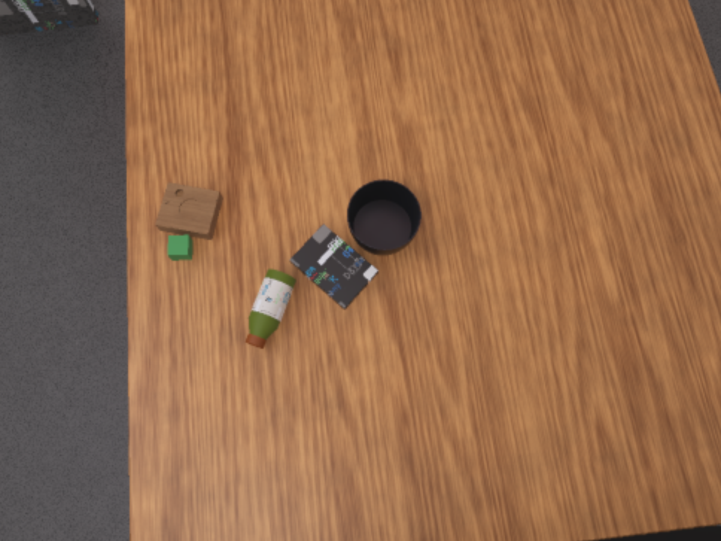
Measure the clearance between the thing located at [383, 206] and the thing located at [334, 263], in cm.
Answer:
1
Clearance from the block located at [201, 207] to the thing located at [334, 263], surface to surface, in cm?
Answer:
14
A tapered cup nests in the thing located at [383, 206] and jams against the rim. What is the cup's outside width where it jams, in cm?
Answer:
11
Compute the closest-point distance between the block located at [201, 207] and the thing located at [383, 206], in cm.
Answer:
22
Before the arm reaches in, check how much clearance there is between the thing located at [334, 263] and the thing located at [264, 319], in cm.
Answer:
2
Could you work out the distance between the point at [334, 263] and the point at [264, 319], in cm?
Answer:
15
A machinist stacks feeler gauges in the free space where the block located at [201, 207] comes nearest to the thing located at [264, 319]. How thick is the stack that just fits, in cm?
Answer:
11
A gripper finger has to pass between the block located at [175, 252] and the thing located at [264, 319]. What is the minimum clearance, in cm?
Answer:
13
